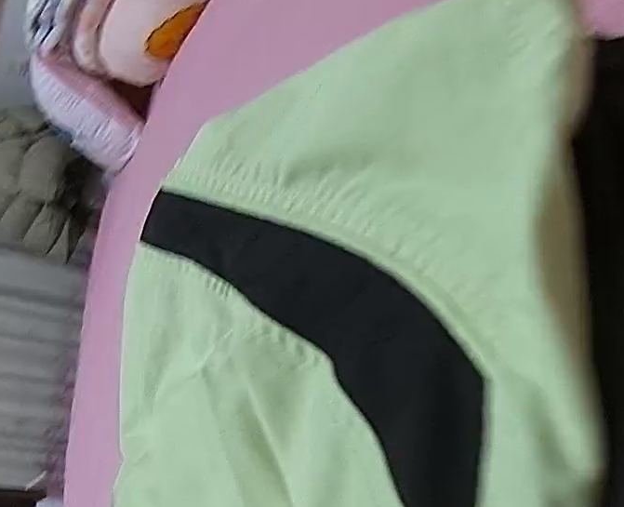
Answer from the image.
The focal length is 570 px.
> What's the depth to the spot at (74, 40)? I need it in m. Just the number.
1.239
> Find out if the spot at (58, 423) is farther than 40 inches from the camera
Yes.
